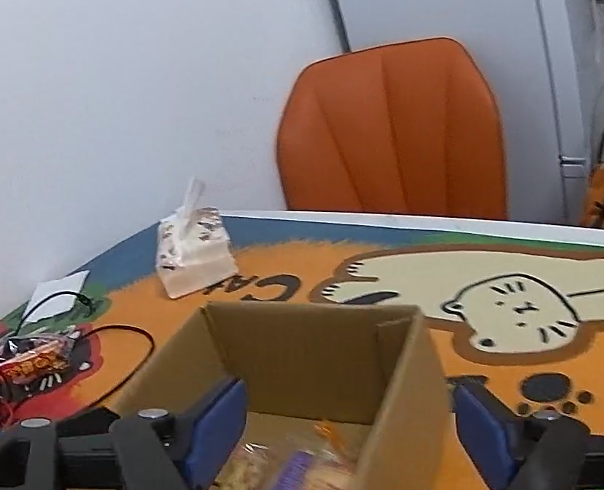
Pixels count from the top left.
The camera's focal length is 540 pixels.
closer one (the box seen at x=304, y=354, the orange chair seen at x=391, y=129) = box
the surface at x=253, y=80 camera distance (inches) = 43.2
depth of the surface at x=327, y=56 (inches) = 49.3
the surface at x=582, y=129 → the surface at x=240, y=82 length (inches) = 28.3
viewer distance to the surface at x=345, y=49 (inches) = 50.9
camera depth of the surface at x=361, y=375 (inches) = 13.1
